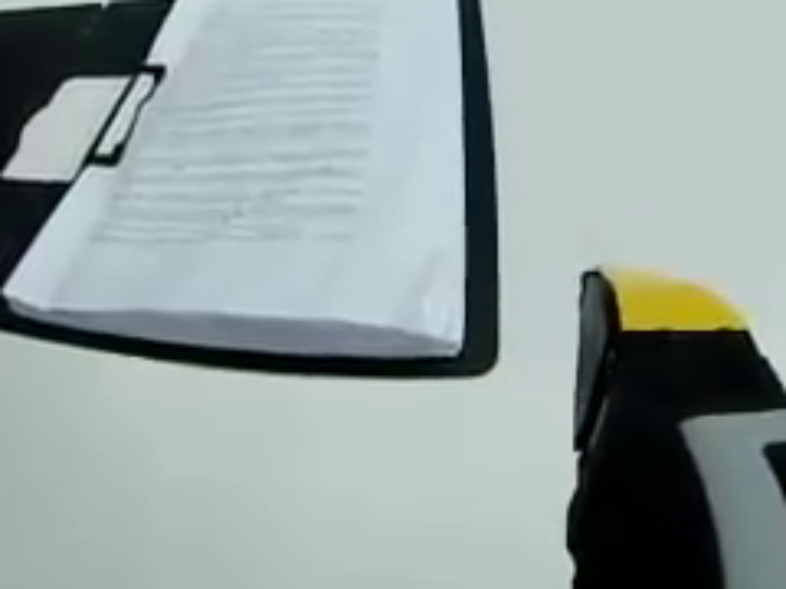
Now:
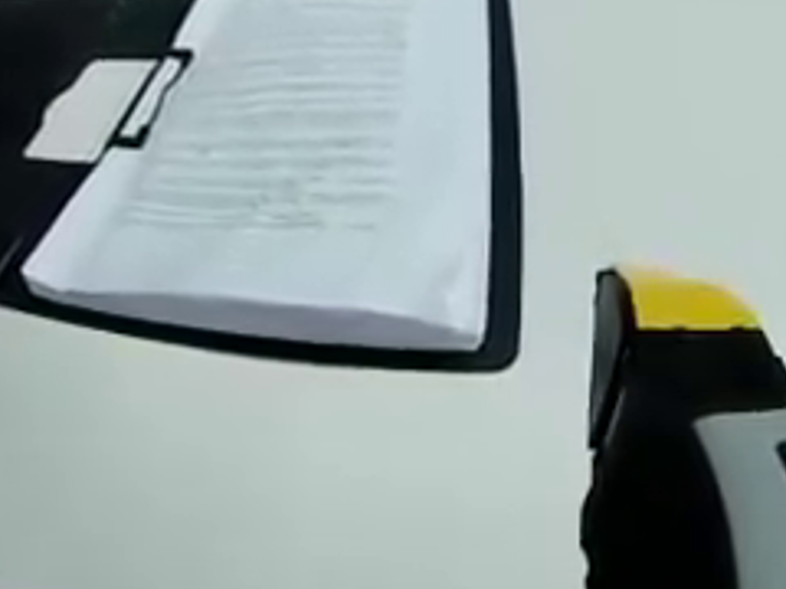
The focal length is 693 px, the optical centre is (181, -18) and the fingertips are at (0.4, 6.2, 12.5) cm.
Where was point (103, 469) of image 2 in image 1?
[91, 484]
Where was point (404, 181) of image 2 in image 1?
[378, 191]
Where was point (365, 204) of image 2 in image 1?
[339, 215]
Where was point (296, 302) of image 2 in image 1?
[275, 315]
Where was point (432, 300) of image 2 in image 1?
[410, 308]
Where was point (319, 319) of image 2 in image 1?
[299, 330]
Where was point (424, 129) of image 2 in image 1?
[397, 138]
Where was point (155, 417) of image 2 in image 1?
[141, 431]
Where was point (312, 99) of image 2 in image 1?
[285, 112]
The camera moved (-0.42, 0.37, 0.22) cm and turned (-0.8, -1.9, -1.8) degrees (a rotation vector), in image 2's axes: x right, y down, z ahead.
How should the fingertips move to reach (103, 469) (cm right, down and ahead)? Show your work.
Same point in image 1: (91, 484)
Lens distortion: too large to triangulate
Depth by eye ≈ 22.1 cm
Right of the camera ≈ -3.1 cm
Down from the camera ≈ 19.1 cm
From the fingertips = (right, down, depth) − fingertips = (-3.1, 19.1, 22.1) − (0.4, 6.2, 12.5) = (-3.5, 12.9, 9.6) cm
Between the fingers? no
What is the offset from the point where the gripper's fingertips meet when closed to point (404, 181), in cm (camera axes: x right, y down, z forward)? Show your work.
Same point in image 1: (378, 191)
Lens distortion: too large to triangulate
Depth by eye ≈ 30.6 cm
Right of the camera ≈ 10.5 cm
Down from the camera ≈ 9.4 cm
From the fingertips = (right, down, depth) − fingertips = (10.5, 9.4, 30.6) − (0.4, 6.2, 12.5) = (10.1, 3.2, 18.1) cm
Between the fingers? no
